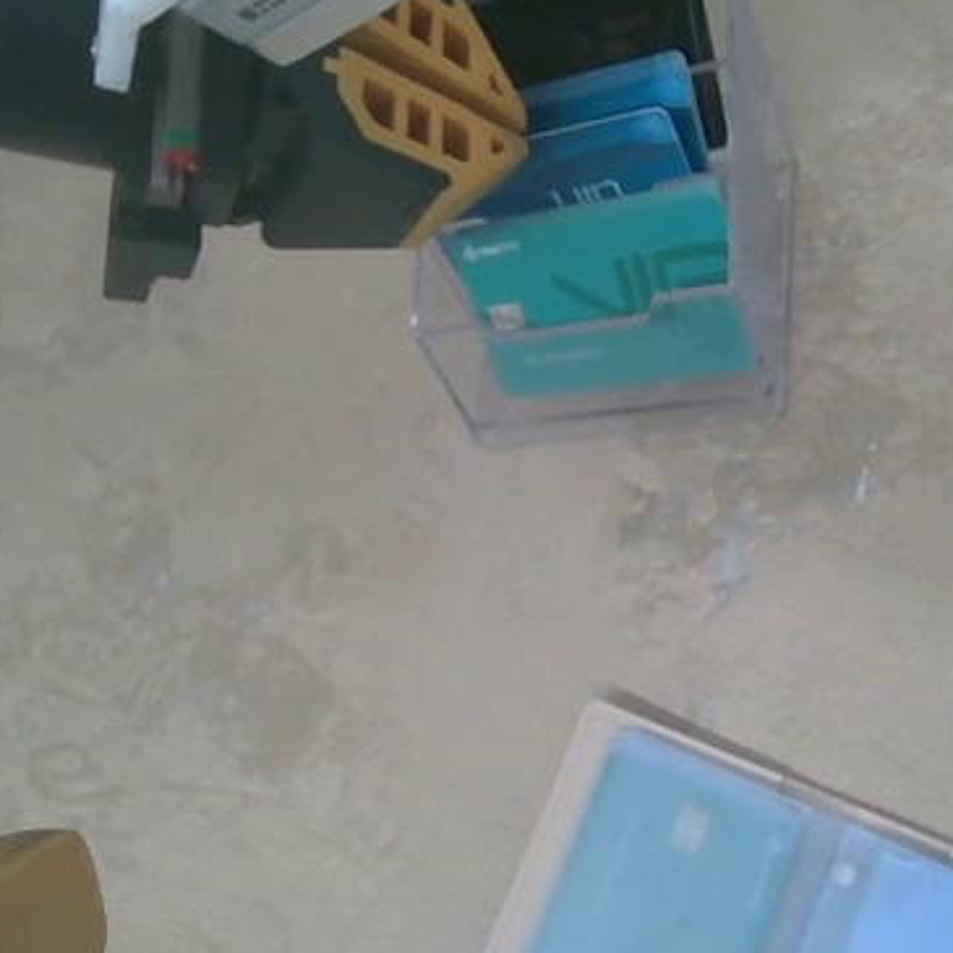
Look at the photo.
The sideways direction that takes the gripper toward the blue card at x=656, y=79 is right.
The teal credit card at x=599, y=296 is the target; the vertical direction the blue card at x=656, y=79 needs to travel in the image is down.
The blue card at x=656, y=79 is the target; the vertical direction the card holder at x=646, y=319 needs to travel in the image is up.
